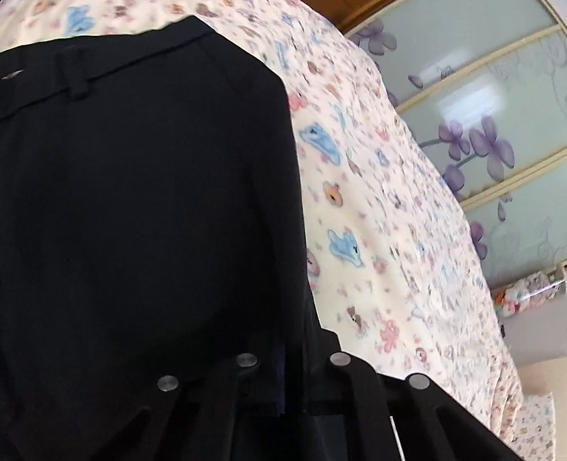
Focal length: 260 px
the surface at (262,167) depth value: 16.8 cm
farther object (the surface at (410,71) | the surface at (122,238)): the surface at (410,71)
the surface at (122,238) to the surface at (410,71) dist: 204.4 cm
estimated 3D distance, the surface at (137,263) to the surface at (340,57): 55.9 cm
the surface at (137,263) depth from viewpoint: 11.0 cm
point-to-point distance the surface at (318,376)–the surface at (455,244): 83.4 cm
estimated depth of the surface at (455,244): 69.8 cm
